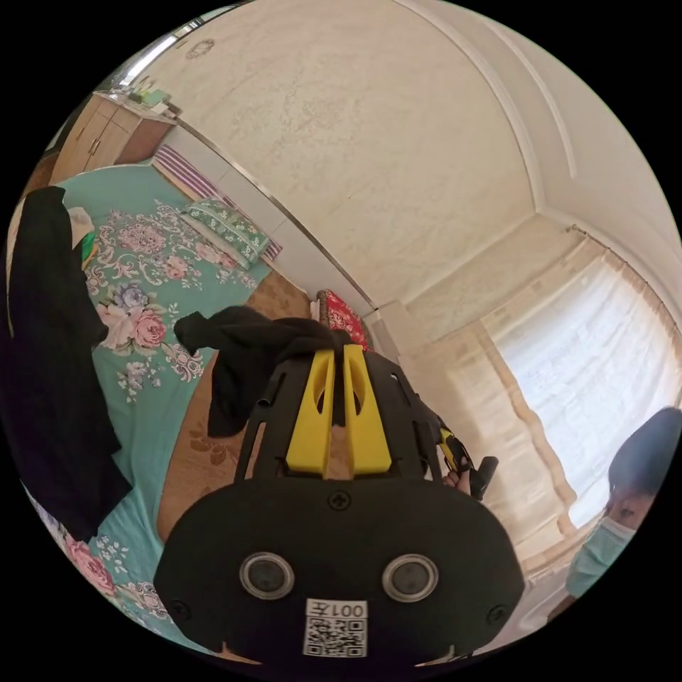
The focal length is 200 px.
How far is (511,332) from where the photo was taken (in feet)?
3.434

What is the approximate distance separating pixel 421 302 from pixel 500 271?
797 millimetres

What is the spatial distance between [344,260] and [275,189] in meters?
0.738

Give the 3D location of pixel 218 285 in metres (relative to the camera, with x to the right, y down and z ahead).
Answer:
(-0.566, -0.283, 0.769)

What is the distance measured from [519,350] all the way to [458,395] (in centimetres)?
49.8

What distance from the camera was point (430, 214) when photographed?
1.300m

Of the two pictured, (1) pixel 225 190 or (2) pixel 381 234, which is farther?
(2) pixel 381 234

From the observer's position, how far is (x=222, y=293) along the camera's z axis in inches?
30.35

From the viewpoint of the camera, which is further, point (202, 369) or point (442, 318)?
point (442, 318)

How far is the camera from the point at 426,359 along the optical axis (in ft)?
4.380

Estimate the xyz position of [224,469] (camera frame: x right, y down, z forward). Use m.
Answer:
(-0.326, 0.328, 0.423)

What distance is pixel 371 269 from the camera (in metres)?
1.586

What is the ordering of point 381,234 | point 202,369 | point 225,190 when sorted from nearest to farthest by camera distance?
1. point 202,369
2. point 225,190
3. point 381,234

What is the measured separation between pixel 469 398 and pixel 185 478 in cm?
131.3

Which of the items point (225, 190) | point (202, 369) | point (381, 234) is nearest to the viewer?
point (202, 369)

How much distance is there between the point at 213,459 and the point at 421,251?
1875mm

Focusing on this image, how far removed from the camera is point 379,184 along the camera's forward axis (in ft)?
3.650

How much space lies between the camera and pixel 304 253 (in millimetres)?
1377

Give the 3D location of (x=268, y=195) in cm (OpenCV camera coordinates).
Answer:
(-50.5, -101.0, 103.7)

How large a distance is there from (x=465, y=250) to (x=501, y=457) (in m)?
1.705

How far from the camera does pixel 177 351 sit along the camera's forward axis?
472 mm

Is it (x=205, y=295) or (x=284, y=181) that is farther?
(x=284, y=181)

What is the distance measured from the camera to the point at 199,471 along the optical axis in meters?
0.364
